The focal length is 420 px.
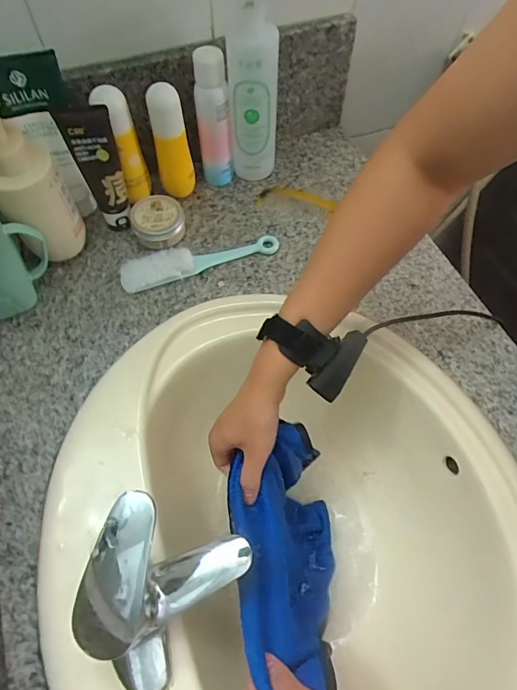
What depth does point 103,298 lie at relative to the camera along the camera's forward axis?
1.713 ft

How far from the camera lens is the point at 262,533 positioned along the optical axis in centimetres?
39.6

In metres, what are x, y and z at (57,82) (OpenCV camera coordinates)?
(-0.218, -0.284, 0.454)

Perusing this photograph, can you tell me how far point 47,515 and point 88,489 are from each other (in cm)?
4.7

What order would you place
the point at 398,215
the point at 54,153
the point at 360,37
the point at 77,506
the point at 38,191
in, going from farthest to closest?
the point at 360,37 → the point at 54,153 → the point at 38,191 → the point at 77,506 → the point at 398,215

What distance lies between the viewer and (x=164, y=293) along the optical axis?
52.4cm

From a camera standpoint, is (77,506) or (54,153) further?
(54,153)

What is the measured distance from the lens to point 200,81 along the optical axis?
1.591 ft

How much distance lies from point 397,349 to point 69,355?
377 mm

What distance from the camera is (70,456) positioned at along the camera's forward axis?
0.423 meters

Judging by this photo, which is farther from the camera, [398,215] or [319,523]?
[319,523]

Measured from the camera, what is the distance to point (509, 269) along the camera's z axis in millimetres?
963

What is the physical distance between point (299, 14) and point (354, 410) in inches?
24.68

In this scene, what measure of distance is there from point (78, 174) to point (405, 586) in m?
0.629

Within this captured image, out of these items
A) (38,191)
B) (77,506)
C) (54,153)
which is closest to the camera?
(77,506)

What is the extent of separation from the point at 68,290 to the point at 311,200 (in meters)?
0.353

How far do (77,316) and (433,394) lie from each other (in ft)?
1.386

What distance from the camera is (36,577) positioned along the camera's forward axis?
380 mm

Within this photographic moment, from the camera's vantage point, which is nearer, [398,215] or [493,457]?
[398,215]

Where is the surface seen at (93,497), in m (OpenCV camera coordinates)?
(-0.156, 0.144, 0.396)

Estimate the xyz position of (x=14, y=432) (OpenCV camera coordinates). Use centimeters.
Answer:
(-25.6, 9.2, 43.9)

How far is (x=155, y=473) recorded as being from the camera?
0.422 metres

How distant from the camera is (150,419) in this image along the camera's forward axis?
0.435 m
